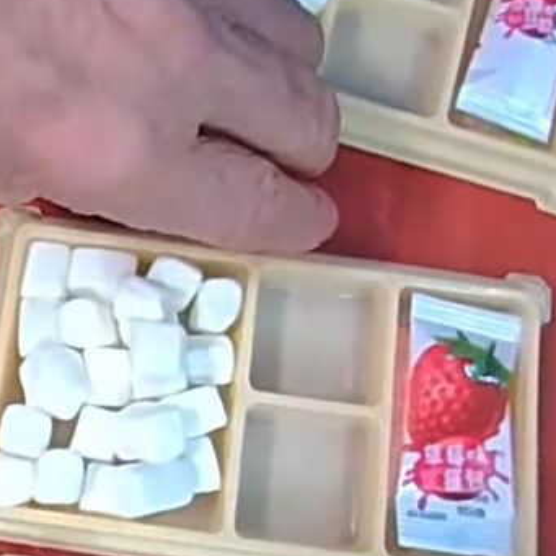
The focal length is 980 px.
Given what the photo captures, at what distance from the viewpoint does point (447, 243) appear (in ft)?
0.85

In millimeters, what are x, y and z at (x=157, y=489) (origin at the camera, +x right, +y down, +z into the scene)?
(-27, 47, 217)

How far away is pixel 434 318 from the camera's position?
24.1 centimetres

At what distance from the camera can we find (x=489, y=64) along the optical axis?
0.853 feet

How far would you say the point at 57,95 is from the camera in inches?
6.46

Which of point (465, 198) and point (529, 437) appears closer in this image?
point (529, 437)

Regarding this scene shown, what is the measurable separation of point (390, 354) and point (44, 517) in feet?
0.29

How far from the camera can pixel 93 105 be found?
164 mm

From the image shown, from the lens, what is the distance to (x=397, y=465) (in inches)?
9.02

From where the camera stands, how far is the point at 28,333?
22.3 cm

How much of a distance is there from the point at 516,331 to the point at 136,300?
0.09 meters

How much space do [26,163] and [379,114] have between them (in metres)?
0.11

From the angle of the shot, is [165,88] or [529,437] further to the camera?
[529,437]

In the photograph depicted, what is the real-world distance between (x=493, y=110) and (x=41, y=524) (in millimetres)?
152

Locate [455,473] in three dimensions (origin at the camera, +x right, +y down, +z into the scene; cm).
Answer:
(4.0, 4.5, 23.2)

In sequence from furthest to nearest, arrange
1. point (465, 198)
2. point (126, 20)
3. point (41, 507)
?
1. point (465, 198)
2. point (41, 507)
3. point (126, 20)

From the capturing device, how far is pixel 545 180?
0.26m

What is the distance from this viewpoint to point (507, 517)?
23.4cm

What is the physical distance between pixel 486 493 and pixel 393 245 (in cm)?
6.5

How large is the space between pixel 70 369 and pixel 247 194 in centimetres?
6.2

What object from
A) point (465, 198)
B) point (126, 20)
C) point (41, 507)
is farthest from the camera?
point (465, 198)

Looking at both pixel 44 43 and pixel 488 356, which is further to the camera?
pixel 488 356

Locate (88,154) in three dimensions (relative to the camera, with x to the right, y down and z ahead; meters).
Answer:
(-0.033, -0.022, 0.167)
